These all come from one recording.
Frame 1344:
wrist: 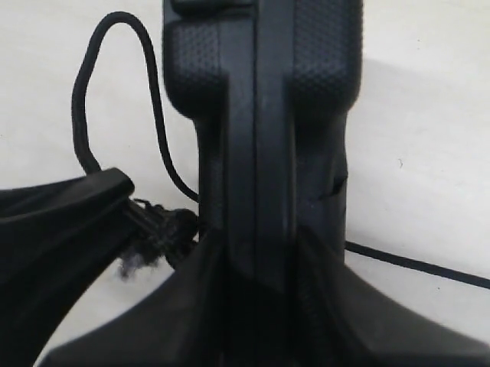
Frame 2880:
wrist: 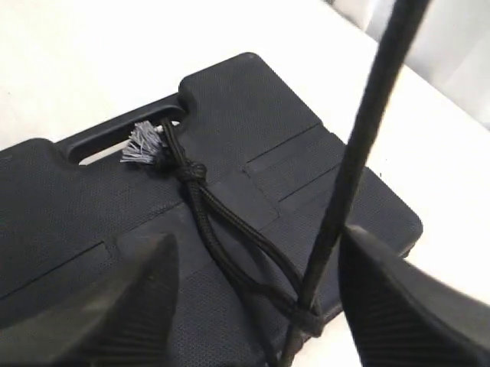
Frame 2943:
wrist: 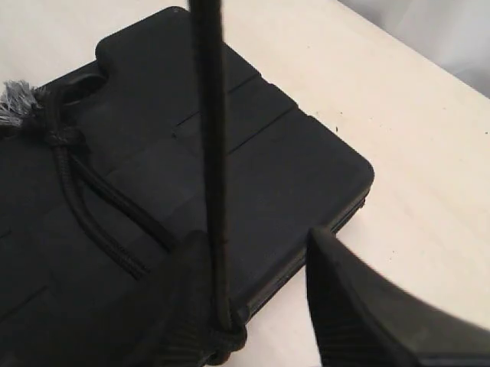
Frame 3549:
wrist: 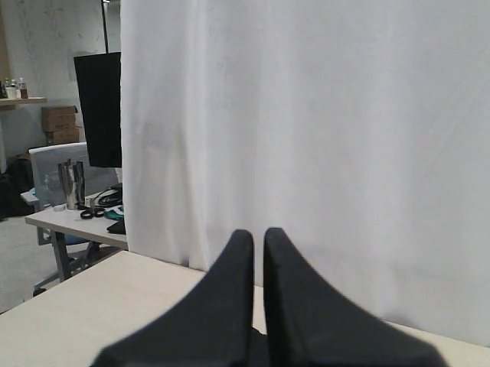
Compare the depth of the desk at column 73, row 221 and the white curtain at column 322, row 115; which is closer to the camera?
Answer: The white curtain is the nearer one.
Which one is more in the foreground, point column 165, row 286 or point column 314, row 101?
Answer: Pretty sure it's point column 314, row 101.
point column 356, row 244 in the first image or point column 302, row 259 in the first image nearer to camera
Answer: That would be point column 302, row 259 in the first image.
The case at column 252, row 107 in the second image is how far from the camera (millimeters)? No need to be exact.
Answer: Looks like 300 millimetres.
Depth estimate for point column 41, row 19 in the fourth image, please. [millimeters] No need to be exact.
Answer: Approximately 4742 millimetres.
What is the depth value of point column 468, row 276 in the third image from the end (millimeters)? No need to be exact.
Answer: Maybe 317 millimetres.
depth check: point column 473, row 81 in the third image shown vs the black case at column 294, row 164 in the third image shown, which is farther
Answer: Point column 473, row 81 in the third image shown lies farther out.
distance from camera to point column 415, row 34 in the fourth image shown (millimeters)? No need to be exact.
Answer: Close to 611 millimetres.
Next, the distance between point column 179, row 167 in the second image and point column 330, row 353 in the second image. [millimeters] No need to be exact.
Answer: Around 170 millimetres, point to point.
